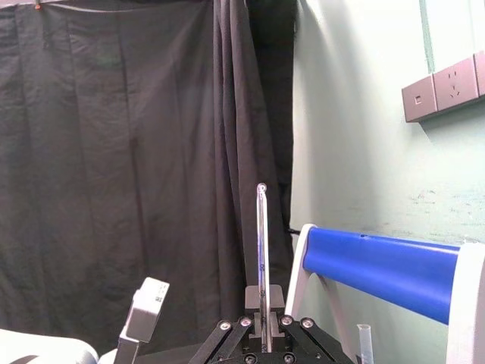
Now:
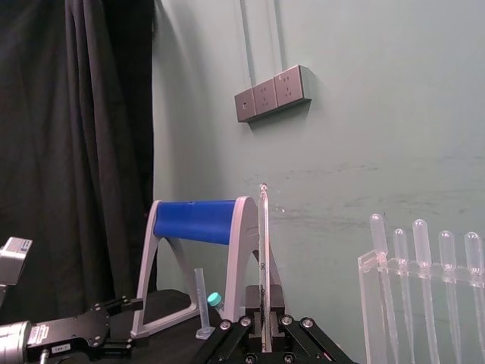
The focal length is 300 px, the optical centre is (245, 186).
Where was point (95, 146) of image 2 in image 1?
[235, 156]
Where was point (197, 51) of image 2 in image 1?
[347, 42]
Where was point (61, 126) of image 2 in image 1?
[205, 136]
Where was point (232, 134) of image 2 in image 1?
[394, 139]
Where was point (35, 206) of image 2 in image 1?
[182, 213]
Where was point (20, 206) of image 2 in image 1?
[170, 213]
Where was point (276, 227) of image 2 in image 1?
hidden
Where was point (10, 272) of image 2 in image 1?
[143, 327]
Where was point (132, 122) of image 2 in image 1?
[271, 129]
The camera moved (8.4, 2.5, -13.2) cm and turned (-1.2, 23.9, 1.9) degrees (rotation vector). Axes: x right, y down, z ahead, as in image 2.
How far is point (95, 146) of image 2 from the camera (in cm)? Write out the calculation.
In image 1: (235, 156)
Lens distortion: small
Corrected for the turn = (235, 156) rotated by (1.2, -23.9, -1.9) degrees = (98, 149)
Shift in x = 98 - 95 = 3 px, too small to triangulate
Depth by eye ~ 101.5 cm
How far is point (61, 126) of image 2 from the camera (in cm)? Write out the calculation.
In image 1: (205, 136)
Lens distortion: small
Corrected for the turn = (205, 136) rotated by (1.2, -23.9, -1.9) degrees = (59, 125)
Shift in x = 59 - 61 = -2 px, too small to triangulate
Depth by eye ~ 111.9 cm
